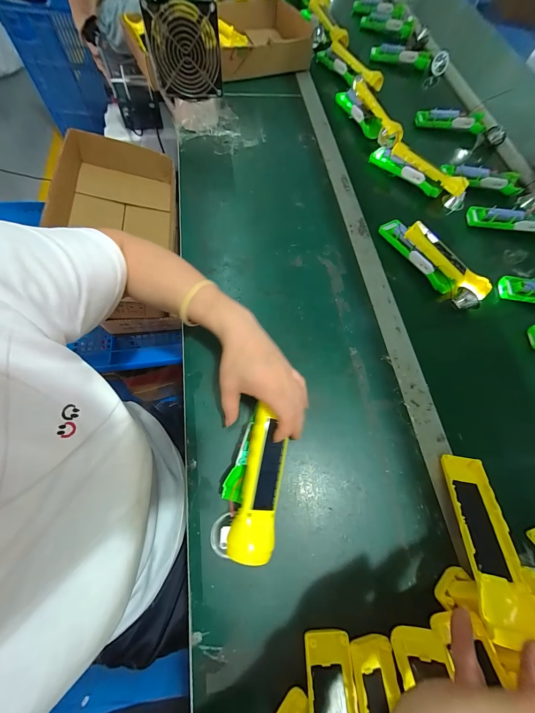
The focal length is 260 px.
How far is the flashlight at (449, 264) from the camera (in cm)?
44.0
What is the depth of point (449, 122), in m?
0.617
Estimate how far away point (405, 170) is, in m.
0.531
